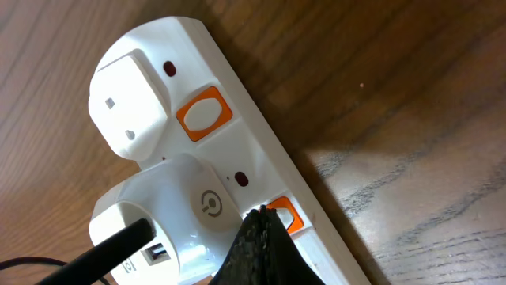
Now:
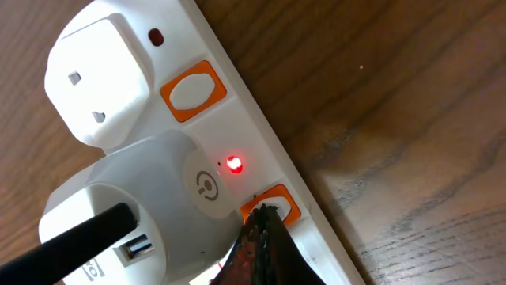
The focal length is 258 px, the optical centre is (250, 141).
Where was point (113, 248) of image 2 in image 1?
[140, 251]
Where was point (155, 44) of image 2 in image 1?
[169, 75]
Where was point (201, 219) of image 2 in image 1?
[204, 233]
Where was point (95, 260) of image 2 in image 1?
[128, 259]
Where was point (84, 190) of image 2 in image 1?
[116, 205]
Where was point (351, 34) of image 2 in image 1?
[351, 53]
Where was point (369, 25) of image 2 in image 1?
[369, 44]
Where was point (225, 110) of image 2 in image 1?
[232, 131]
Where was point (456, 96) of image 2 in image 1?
[463, 114]
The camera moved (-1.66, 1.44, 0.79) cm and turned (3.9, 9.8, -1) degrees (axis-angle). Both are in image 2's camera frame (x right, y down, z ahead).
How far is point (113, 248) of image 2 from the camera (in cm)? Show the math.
In image 1: (140, 251)
Lens distortion: small
With the camera's turn undone = (140, 251) rotated by (-3.9, -9.8, 1) degrees = (76, 282)
Disparity in x = 76 - 113 = -37 px
Pixels from centre = 76 - 250 = -174 px
Depth = (focal length * move right - pixels from centre * move ahead) / disparity = (258 * (-1.66) - (-174) * 0.79) / (-37) = (-428.28 - (-137.46)) / (-37) = -290.82 / (-37) = 7.9 cm
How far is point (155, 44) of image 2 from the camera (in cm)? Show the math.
In image 1: (169, 75)
Lens distortion: small
With the camera's turn undone = (169, 75) rotated by (-3.9, -9.8, 1) degrees = (120, 88)
Disparity in y = 88 - 44 = 44 px
Pixels from centre = 88 - 141 = -53 px
Depth = (focal length * move down - pixels from centre * move ahead) / disparity = (258 * 1.44 - (-53) * 0.79) / 44 = (371.52 - (-41.87)) / 44 = 413.39 / 44 = 9.4 cm
